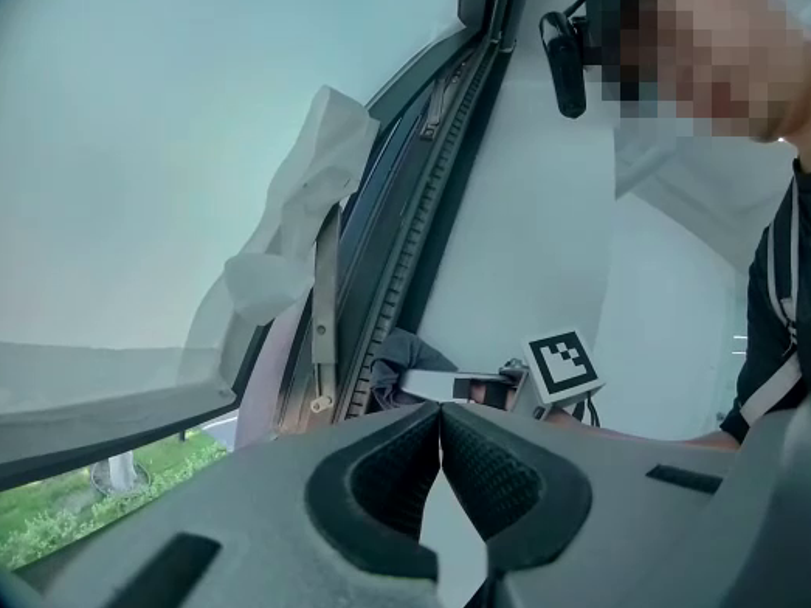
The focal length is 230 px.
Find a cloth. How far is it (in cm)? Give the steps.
Location: (403, 351)
Edge pixels: (376, 398), (427, 346)
Apparent span = √((427 − 376)² + (398 − 346)²) = 73 px
Real span ≈ 7.9 cm
Distance from the camera = focal length × real span ÷ apparent span = 230 × 7.9 ÷ 73 = 24.9 cm
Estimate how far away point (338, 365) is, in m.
0.26
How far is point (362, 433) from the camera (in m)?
0.07
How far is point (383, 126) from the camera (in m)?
0.28
